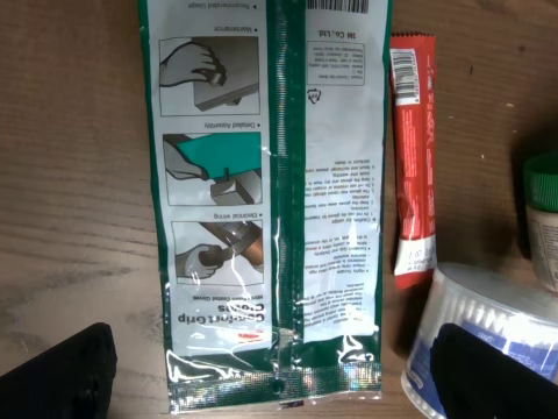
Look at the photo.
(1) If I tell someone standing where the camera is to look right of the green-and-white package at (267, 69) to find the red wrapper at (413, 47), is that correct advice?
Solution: yes
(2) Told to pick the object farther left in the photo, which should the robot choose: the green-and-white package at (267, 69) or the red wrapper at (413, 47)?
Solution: the green-and-white package
